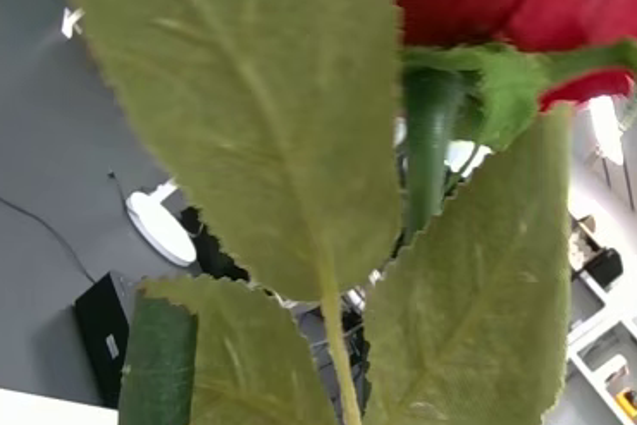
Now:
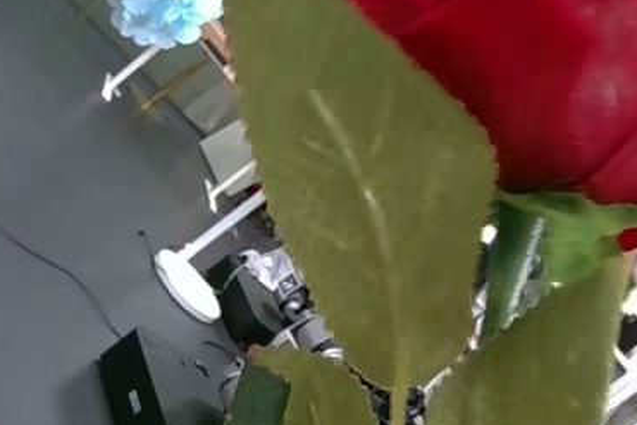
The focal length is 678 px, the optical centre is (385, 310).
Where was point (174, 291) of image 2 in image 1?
[148, 235]
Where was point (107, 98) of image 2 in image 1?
[67, 35]
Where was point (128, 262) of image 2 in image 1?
[98, 206]
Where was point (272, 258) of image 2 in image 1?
hidden
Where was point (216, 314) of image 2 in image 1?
[191, 257]
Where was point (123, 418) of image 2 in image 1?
[101, 363]
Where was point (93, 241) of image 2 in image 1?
[61, 185]
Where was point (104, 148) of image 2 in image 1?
[67, 88]
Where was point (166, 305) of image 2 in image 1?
[140, 249]
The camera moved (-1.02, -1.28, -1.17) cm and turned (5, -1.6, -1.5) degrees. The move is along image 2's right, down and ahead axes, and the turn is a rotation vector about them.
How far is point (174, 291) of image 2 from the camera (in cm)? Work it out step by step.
Same point in image 1: (148, 235)
Lens distortion: small
Without the rotation = (148, 235) rotated by (-5, 1.6, 1.5) degrees = (172, 289)
Shift in x = 172 - 174 = -2 px, too small to triangulate
Depth ≈ 329.9 cm
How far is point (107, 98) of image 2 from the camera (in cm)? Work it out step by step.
Same point in image 1: (67, 35)
Lens distortion: small
Without the rotation = (67, 35) rotated by (-5, 1.6, 1.5) degrees = (105, 97)
Shift in x = 105 - 107 = -2 px, too small to triangulate
Depth ≈ 444.8 cm
